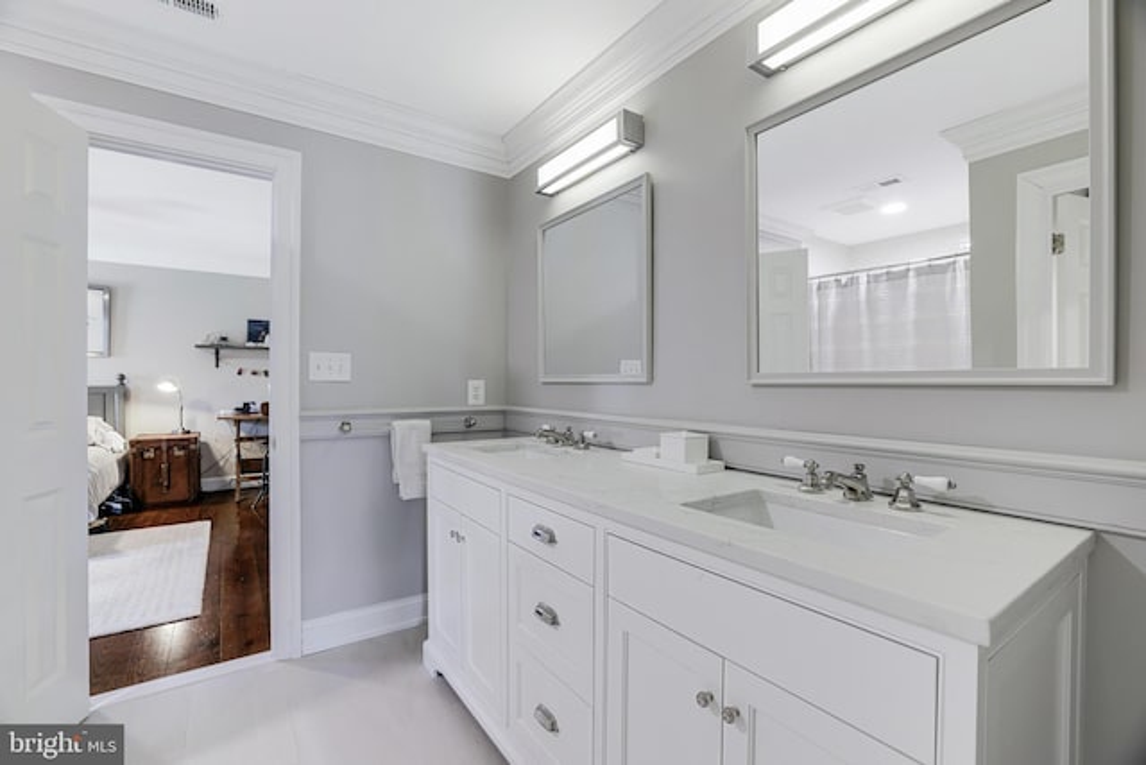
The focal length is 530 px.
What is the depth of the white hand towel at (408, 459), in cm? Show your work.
Edges: (410, 419), (410, 500)
Physical size ≈ 35.8 cm
Size in the image = 500 − 419 = 81 px
Depth = focal length × physical size / size in the image = 530 × 35.8 / 81 = 234.2 cm
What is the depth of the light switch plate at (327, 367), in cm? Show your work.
Edges: (307, 366), (352, 366)
Physical size ≈ 18.7 cm
Size in the image = 352 − 307 = 45 px
Depth = focal length × physical size / size in the image = 530 × 18.7 / 45 = 220.2 cm
